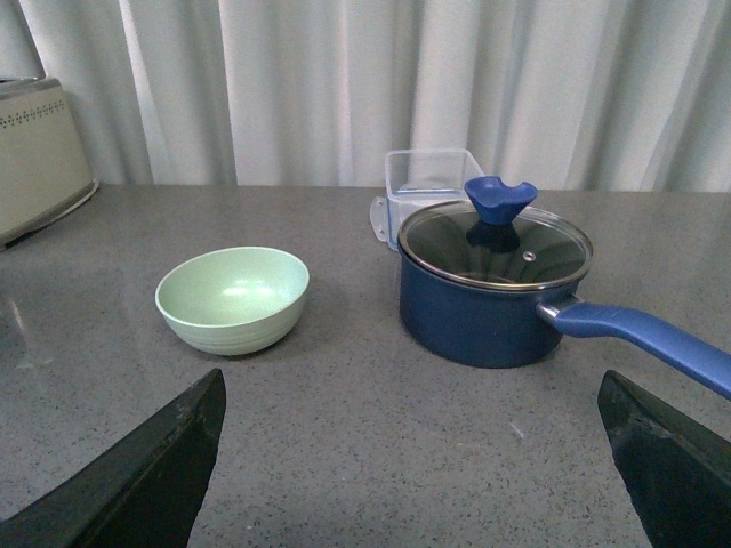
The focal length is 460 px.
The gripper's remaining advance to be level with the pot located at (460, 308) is 9.0 in.
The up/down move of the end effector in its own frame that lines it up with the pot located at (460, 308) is 5.2 in down.
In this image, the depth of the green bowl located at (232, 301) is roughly 18.2 in.
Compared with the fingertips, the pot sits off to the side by 2.6 in right.
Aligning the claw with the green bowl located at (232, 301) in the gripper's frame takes 5.7 in left and 7.1 in down.
